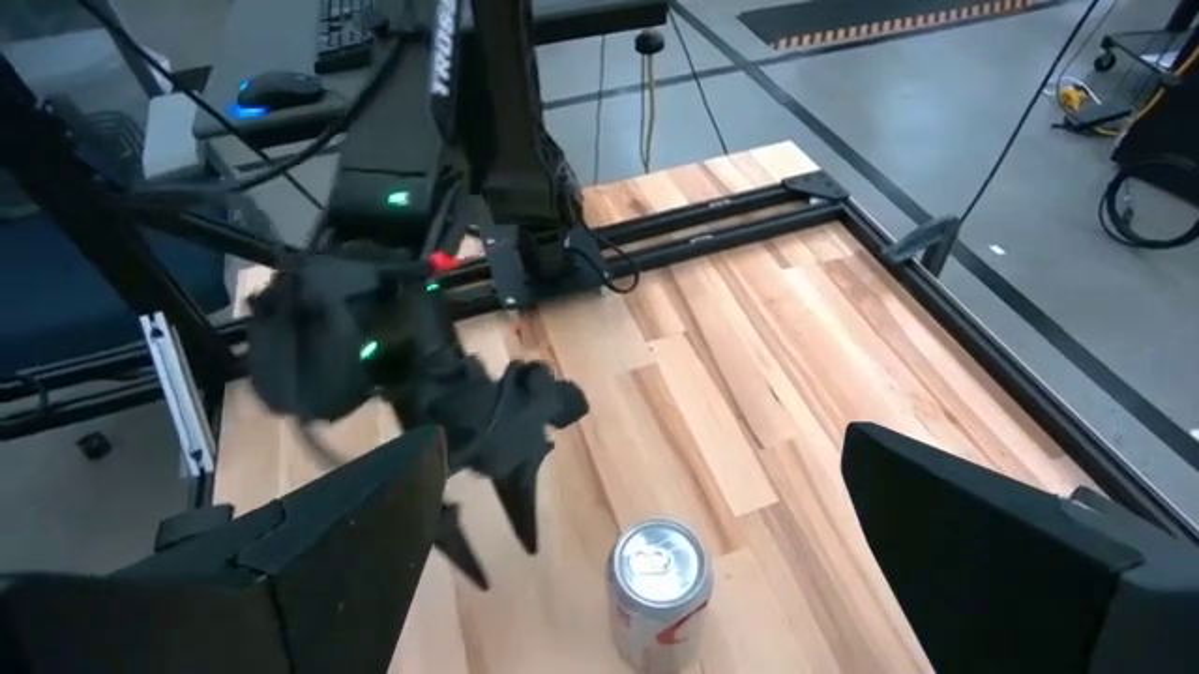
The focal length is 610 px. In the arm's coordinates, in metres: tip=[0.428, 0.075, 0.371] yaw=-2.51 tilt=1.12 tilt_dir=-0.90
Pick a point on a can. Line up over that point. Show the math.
Can: pixel (660, 564)
Going straight down, the gripper lands: below the picture
Error right in the picture ~ 0.008 m
Error up in the picture ~ 0.087 m
Picture right, in the arm's axes = (cos(yaw), sin(yaw)) = (cos(-2.51), sin(-2.51)) = (-0.807, -0.590)
Picture up, in the arm's axes = (-sin(yaw), cos(yaw)) = (0.590, -0.807)
Move = error right * picture right + error up * picture up = 0.008 * (-0.807, -0.590) + 0.087 * (0.590, -0.807) = (0.045, -0.075) m
Goal = tip + move = (0.428, 0.075) + (0.045, -0.075) = (0.473, 0.000) m
Length of the move = sqrt(0.045**2 + (-0.075)**2) = 0.087 m
Already lined up (within 0.02 m)? 0.087 >= 0.02, so no
